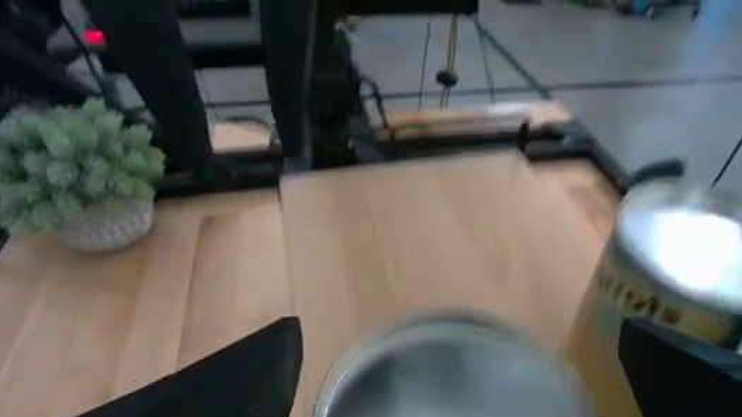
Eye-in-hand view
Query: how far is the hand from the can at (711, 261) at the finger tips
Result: ~4.1in.
